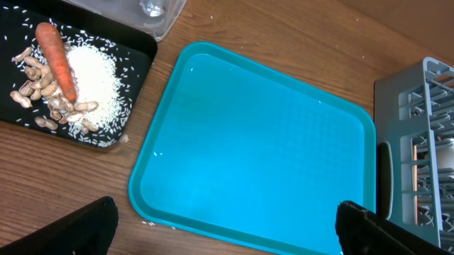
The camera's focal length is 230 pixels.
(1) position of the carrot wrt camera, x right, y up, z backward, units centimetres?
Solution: (-24.7, 12.9, -31.4)
